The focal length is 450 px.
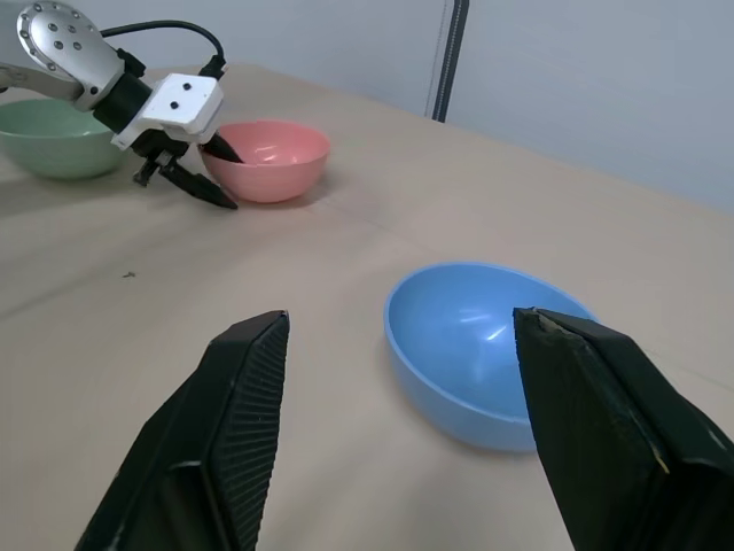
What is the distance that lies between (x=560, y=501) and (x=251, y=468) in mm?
52

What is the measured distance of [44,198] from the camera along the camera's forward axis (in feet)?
1.340

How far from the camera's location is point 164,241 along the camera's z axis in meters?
0.377

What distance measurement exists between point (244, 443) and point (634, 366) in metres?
0.060

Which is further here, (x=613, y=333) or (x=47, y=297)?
(x=47, y=297)

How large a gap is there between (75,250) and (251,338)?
342mm

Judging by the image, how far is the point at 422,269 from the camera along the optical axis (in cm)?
28.3

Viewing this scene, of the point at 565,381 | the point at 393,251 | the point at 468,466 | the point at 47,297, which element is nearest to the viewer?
the point at 565,381

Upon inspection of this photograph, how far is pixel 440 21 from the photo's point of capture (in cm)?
88.3

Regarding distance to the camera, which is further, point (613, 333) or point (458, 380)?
point (458, 380)

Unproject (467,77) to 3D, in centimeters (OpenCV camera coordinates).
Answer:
(21.4, -39.6, 89.6)

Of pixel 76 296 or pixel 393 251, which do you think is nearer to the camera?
pixel 76 296

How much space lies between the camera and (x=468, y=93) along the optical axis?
902 millimetres

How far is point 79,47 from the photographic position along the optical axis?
330 millimetres

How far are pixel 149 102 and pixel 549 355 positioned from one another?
364 millimetres

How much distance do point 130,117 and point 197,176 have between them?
0.072m

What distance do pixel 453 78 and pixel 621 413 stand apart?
0.951m

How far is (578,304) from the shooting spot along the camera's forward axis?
290 millimetres

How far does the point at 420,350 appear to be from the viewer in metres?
0.280

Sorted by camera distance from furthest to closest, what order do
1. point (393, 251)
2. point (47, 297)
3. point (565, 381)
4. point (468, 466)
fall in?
point (393, 251) → point (47, 297) → point (468, 466) → point (565, 381)

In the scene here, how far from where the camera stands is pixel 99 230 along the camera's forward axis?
0.379 meters

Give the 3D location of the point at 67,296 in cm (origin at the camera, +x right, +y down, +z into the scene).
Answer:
(-20.2, 1.5, 30.9)

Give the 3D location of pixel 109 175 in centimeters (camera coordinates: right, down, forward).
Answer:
(-25.5, -10.2, 45.6)
